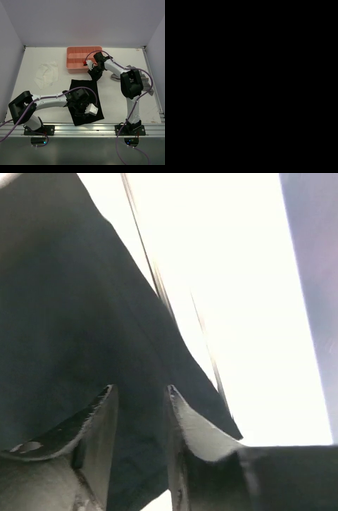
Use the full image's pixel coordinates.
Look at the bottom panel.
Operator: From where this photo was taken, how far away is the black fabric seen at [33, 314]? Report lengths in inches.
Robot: About 6.3 inches.
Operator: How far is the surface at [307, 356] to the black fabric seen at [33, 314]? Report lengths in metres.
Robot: About 0.189 metres.
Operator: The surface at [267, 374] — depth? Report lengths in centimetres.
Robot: About 19.9 centimetres.
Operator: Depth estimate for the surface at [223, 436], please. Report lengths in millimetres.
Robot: About 84 millimetres.
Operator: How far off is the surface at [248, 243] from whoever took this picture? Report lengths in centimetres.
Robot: About 18.3 centimetres.
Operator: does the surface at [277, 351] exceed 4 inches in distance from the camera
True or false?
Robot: True.
